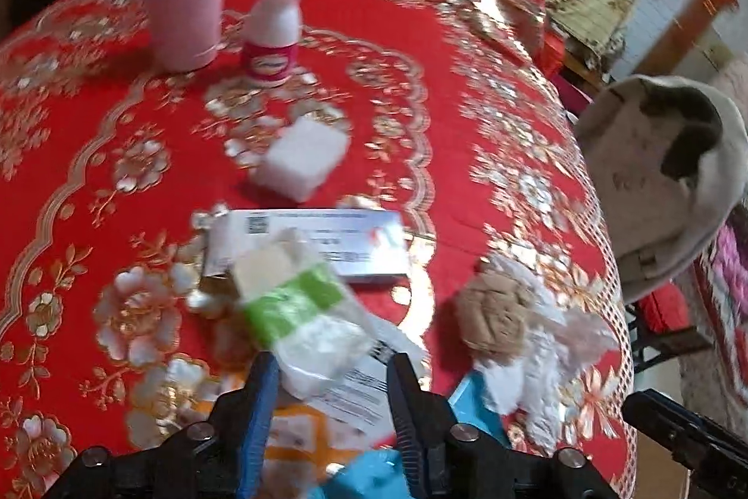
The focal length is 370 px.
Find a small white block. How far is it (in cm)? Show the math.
Location: (303, 159)
Edge pixels: (276, 138), (326, 179)
Apparent span = sqrt((326 - 276)**2 + (179 - 138)**2) = 65 px
True span ~ 4.4 cm
Depth = focal length * true span / apparent span = 370 * 4.4 / 65 = 25.0 cm
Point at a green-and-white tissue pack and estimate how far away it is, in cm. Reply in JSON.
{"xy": [300, 305], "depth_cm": 18.0}
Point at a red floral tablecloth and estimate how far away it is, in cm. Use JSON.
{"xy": [38, 138], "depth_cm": 21.9}
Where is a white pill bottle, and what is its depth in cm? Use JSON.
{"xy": [277, 28], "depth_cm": 24.6}
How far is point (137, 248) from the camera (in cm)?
20.6
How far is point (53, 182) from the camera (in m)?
0.208
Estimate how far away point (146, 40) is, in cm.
29.9
